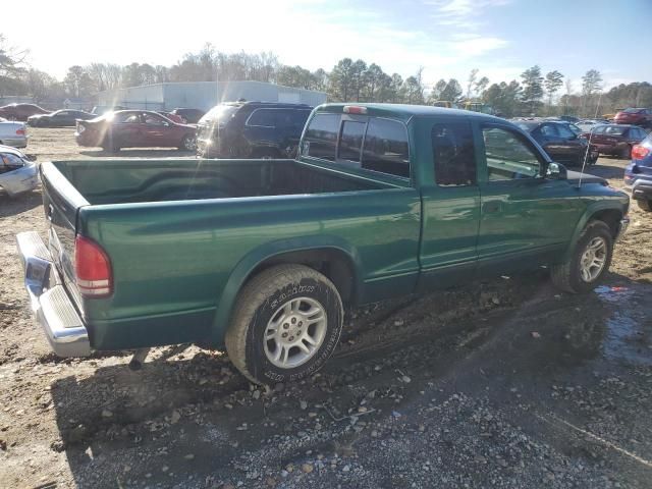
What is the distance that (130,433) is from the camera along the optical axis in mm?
2703

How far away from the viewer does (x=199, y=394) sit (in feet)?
10.1

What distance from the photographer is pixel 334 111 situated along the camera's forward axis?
4543 mm

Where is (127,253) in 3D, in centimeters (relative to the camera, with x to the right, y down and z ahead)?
(-104, 5, 243)

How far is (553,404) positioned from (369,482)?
4.94 feet

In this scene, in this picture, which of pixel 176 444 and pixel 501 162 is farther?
pixel 501 162

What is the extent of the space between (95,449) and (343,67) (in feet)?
268

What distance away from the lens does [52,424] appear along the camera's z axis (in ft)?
9.02

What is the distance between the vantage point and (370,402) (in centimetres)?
307

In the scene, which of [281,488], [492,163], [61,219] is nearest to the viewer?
[281,488]

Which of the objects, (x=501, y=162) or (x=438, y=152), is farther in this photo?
(x=501, y=162)

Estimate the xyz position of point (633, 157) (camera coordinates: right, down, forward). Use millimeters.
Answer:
(5958, -1690, 8930)

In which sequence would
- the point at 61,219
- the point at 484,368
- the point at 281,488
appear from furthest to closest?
the point at 484,368
the point at 61,219
the point at 281,488

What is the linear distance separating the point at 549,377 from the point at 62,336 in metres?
3.28

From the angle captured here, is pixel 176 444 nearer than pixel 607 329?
Yes

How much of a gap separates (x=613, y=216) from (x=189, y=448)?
5.02 metres

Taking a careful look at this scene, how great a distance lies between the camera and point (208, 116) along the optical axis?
1211cm

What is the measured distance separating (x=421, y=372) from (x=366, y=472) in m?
1.15

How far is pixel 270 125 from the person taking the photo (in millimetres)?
11367

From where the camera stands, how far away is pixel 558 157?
48.7 feet

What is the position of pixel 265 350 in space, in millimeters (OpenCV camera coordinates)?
(-404, 710, 3070)

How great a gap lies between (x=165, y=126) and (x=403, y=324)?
629 inches

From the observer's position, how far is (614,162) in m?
18.7
